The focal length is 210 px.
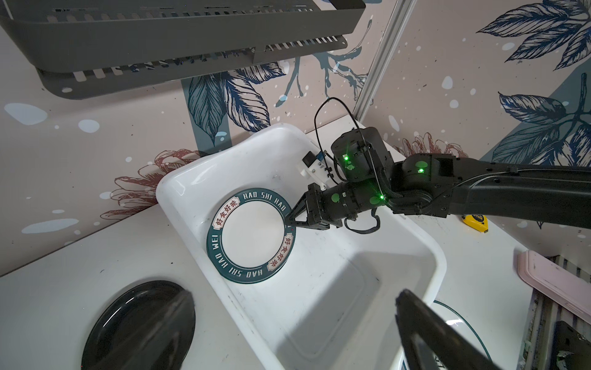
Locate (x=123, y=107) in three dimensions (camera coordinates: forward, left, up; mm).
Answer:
(344, 284, 114)

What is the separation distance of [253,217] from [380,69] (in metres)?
0.661

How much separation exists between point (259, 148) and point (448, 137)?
61.5cm

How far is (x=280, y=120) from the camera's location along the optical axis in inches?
24.60

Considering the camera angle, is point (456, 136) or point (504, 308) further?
point (456, 136)

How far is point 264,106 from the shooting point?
21.70 inches

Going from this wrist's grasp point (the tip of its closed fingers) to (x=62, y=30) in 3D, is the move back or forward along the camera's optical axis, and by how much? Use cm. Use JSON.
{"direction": "forward", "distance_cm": 4.7}

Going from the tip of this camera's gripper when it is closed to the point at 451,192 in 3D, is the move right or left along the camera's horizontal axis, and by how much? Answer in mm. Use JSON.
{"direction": "right", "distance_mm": 197}

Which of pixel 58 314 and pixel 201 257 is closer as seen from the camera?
pixel 201 257

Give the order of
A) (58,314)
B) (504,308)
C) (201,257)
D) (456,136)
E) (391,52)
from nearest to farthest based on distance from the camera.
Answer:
(201,257), (58,314), (504,308), (456,136), (391,52)

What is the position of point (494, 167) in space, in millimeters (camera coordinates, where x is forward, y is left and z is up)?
(254, -246, 15)

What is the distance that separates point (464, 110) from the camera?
60.8 cm

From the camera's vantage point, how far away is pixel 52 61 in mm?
151

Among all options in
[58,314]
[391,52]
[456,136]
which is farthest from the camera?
[391,52]

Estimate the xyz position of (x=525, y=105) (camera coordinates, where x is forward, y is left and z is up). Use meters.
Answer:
(0.511, -0.571, 0.172)

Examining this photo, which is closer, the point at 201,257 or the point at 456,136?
the point at 201,257

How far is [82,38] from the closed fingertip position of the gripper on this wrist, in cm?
22.0

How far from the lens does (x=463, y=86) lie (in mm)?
587

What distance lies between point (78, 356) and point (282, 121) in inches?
23.54

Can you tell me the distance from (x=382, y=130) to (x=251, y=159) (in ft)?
1.975

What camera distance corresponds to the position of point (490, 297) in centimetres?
47.4

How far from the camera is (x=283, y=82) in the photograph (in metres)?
0.544

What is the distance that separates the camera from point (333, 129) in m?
0.775

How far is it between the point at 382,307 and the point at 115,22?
52.5 centimetres

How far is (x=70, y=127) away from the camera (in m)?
0.314

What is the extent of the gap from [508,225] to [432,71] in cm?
50.2

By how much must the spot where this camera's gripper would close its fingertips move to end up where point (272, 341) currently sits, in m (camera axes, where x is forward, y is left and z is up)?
(0.263, 0.036, -0.208)
